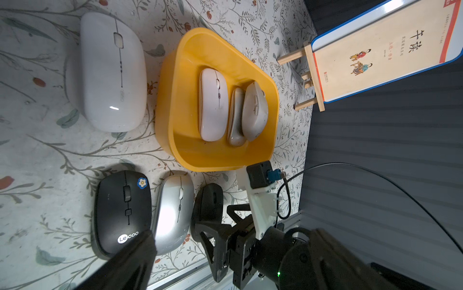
Query: Is the black mouse at (123, 198) at a distance of less than 8 cm from the tips of the gripper fingers?
Result: no
Query: What forward distance along the gripper's pointing direction separates the fingertips from the big white mouse at (111, 50)? Tell me briefly.
Result: 11.6 cm or so.
Query: how much do i slide the jaws over and up or down so they're lined up on the yellow storage box at (203, 50)
Tell me briefly.
Result: Jog 3.9 cm left and 9.5 cm up.
Query: How far forward, along the gripper's axis, is the silver mouse at (174, 208) from the tips of the jaws? Tell me briefly.
Result: Something like 10.2 cm.
Query: The yellow storage box at (203, 50): how far in front of the fingers, along the direction the hand points? Tell me briefly.
Result: Around 19.8 cm forward.
Query: left or right of the gripper, the big white mouse at (111, 50)? Tell me briefly.
Result: It's left for the big white mouse at (111, 50).
